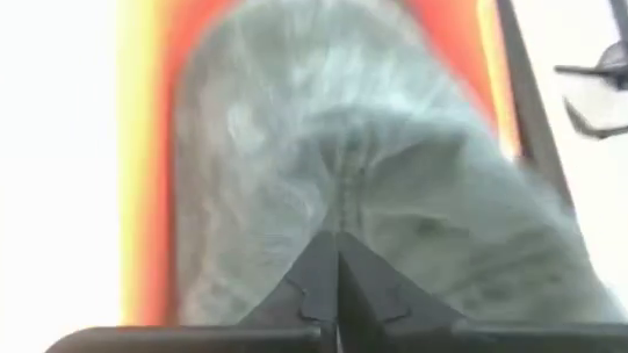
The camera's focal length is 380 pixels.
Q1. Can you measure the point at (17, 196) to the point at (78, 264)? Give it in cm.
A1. 6

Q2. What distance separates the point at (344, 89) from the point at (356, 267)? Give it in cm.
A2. 8

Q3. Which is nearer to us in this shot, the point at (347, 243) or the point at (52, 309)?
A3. point at (347, 243)

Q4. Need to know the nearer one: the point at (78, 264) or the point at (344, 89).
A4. point at (344, 89)

